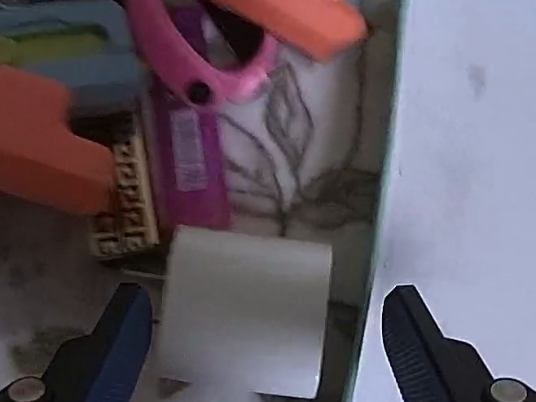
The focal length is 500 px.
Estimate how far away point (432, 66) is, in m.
0.174
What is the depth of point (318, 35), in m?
0.157
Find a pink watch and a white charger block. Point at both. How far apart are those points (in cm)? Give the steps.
Pink watch: at (201, 85), depth ~ 14.7 cm
White charger block: at (242, 320), depth ~ 11.8 cm
Gap in the image plane ~ 6.3 cm
Depth gap = 14.7 - 11.8 = 2.9 cm
Total distance = sqrt(gap in the image plane**2 + depth gap**2) = sqrt(6.3**2 + 2.9**2) = 6.9 cm
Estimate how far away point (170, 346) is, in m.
0.116
